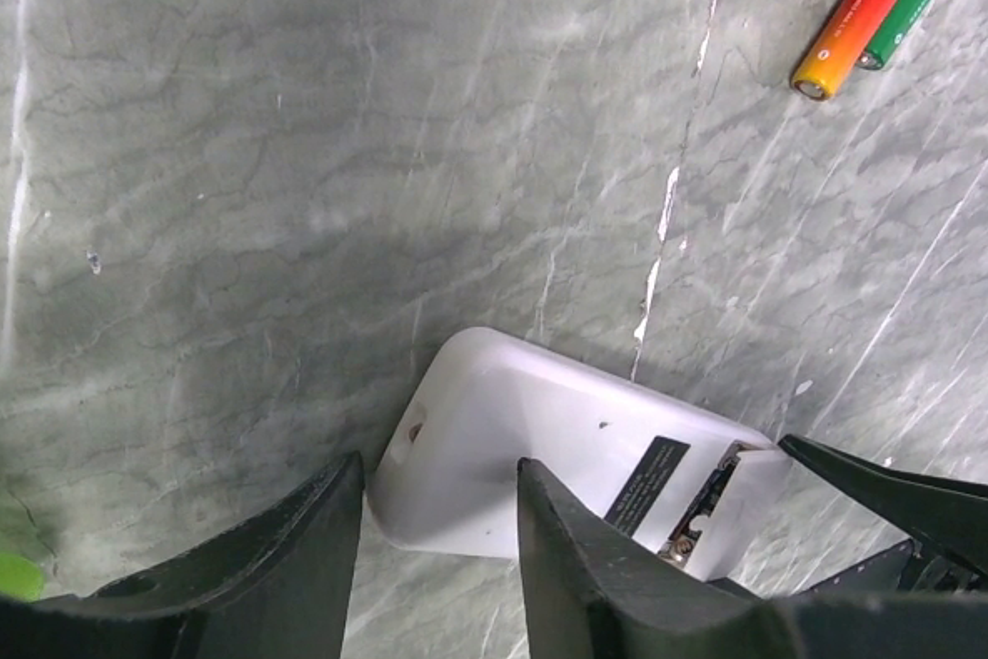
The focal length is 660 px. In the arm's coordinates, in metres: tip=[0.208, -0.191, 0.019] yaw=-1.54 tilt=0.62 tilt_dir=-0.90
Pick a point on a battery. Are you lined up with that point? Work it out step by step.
Battery: at (831, 57)
Going straight down, the gripper lands at: (439, 472)
Error right in the image ≈ 0.103 m
Error up in the image ≈ 0.083 m
Image right, in the arm's axes = (cos(yaw), sin(yaw)) = (cos(-1.54), sin(-1.54)) = (0.031, -1.000)
Image up, in the arm's axes = (-sin(yaw), cos(yaw)) = (1.000, 0.031)
Move = error right * image right + error up * image up = 0.103 * (0.031, -1.000) + 0.083 * (1.000, 0.031) = (0.086, -0.100) m
Goal = tip + move = (0.208, -0.191) + (0.086, -0.100) = (0.294, -0.291) m
Length of the move = sqrt(0.086^2 + (-0.100)^2) = 0.132 m
Lined up (within 0.02 m)? 0.132 >= 0.02, so no
